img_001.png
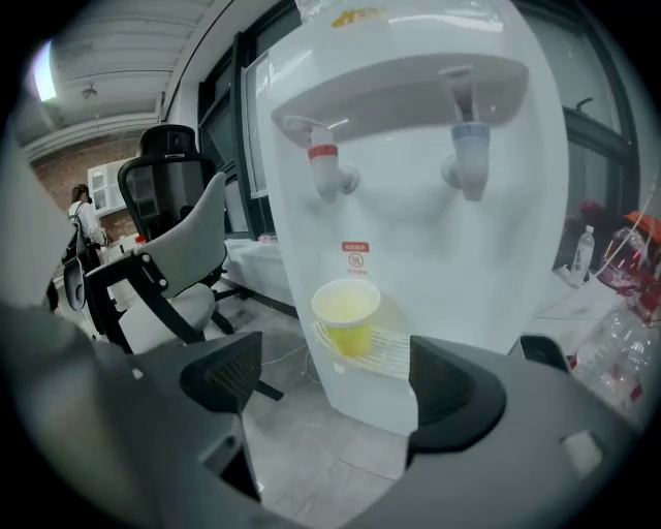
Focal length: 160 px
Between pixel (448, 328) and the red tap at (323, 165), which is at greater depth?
Pixel (448, 328).
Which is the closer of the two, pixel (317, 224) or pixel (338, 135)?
Pixel (338, 135).
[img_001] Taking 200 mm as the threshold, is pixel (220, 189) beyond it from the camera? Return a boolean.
True
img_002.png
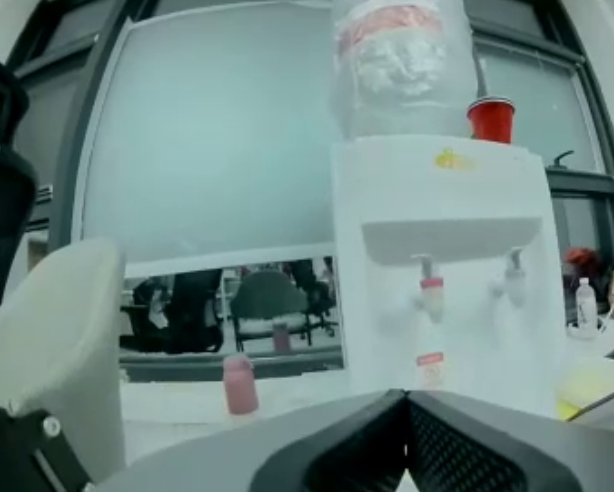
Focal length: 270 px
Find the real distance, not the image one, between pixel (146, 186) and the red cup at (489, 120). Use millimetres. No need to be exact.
1149 mm.
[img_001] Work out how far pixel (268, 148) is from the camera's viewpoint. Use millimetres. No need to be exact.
154 mm.
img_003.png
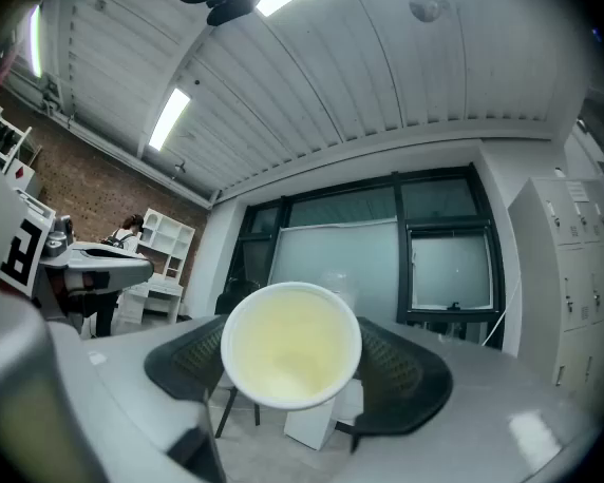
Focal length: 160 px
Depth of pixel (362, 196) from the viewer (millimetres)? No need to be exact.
1957 mm.
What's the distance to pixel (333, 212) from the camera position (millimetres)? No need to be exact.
2122 mm.
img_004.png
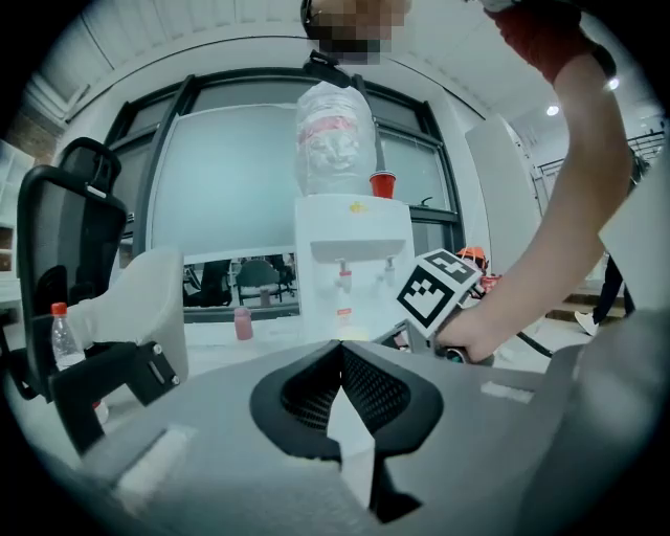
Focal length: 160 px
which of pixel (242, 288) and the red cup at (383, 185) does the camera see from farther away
Pixel (242, 288).
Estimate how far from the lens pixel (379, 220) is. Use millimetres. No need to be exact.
356 mm.
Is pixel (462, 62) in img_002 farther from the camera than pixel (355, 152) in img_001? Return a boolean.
True
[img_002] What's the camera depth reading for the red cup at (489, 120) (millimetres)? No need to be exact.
316 mm.
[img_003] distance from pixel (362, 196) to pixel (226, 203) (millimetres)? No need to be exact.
2607 mm.
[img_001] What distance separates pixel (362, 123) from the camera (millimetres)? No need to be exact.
118 mm.
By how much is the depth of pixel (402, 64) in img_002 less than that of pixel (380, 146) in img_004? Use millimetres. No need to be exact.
692 mm.
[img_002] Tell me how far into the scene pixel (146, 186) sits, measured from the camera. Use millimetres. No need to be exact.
1057 mm.
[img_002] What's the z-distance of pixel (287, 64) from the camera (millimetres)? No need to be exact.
1074 mm.
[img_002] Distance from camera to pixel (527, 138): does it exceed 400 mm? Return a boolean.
True
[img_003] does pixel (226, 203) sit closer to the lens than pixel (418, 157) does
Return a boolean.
False
